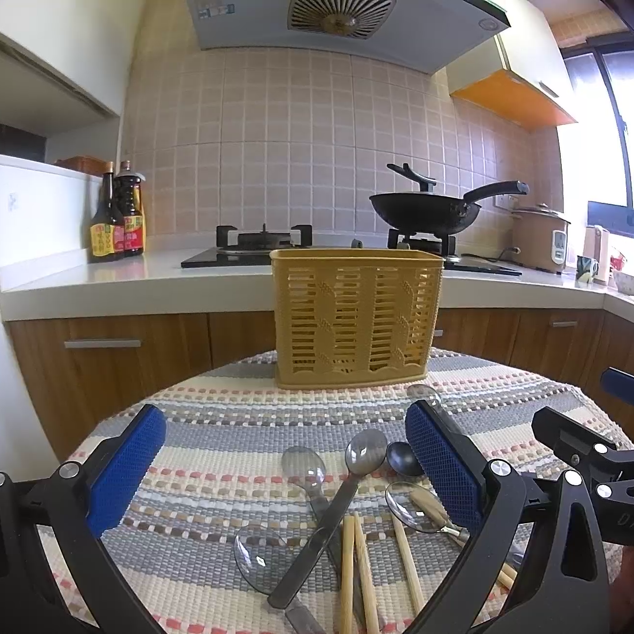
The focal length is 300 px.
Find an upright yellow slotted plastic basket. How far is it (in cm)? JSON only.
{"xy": [357, 317], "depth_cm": 29.9}
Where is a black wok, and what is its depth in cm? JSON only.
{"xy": [425, 210], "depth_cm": 60.8}
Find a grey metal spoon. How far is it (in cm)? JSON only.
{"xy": [365, 449], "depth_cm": 23.4}
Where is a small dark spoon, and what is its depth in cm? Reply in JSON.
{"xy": [402, 459], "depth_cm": 20.0}
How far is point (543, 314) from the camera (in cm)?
48.4
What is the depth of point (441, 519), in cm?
15.5
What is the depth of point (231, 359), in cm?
44.0
